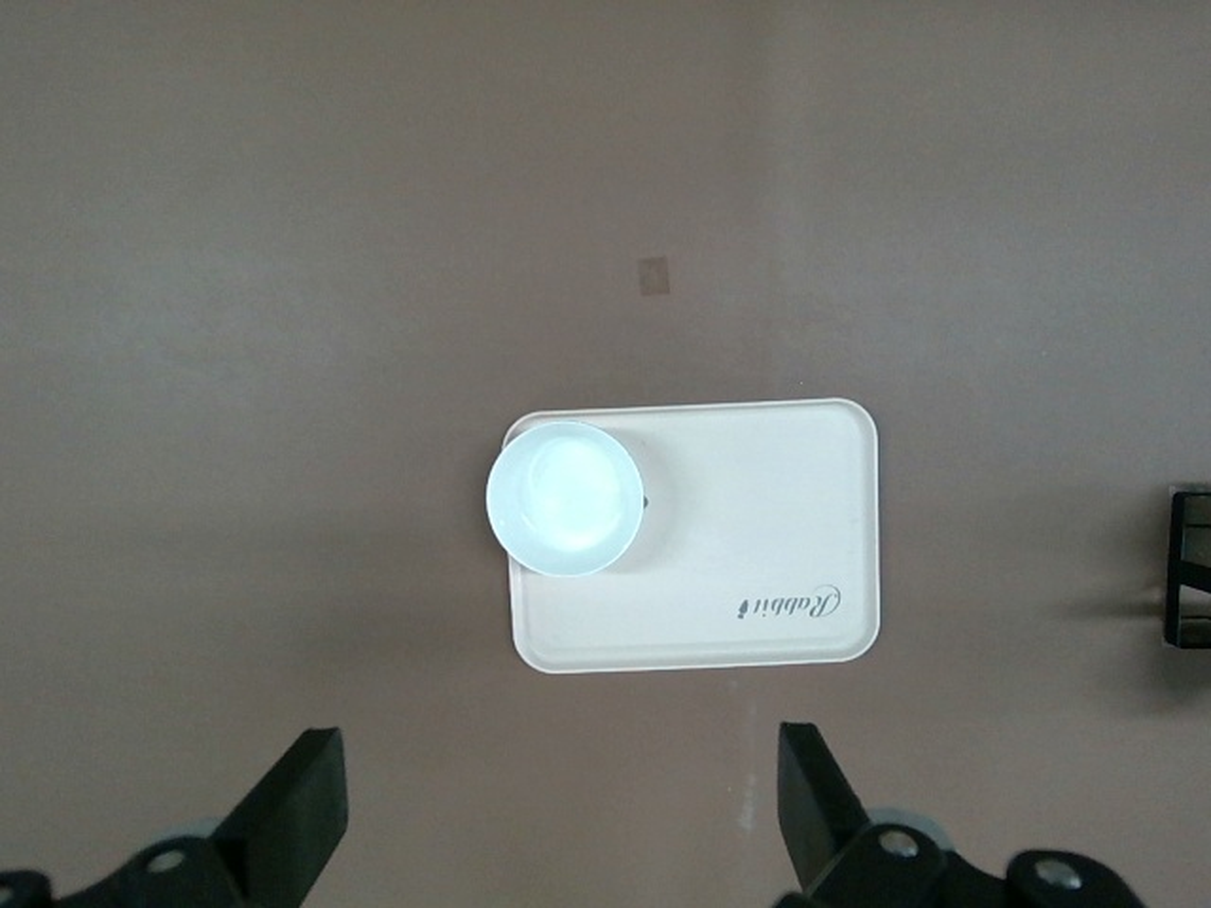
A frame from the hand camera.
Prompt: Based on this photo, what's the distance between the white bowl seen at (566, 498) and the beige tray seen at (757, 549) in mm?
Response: 164 mm

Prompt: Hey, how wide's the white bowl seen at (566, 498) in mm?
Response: 121 mm

